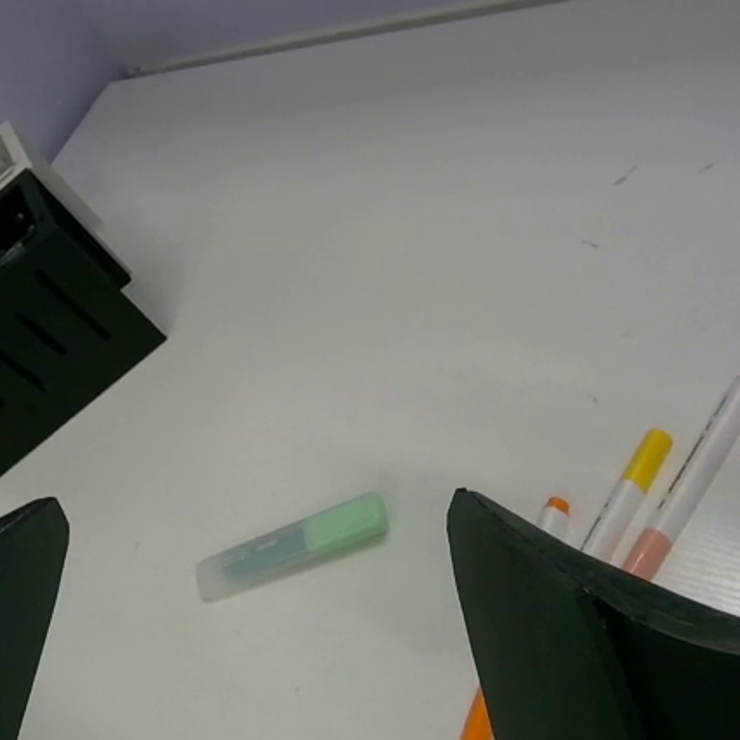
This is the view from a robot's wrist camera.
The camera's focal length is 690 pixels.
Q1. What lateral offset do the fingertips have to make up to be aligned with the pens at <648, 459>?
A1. right: 17.6 centimetres

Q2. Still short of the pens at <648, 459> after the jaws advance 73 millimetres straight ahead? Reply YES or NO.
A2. YES

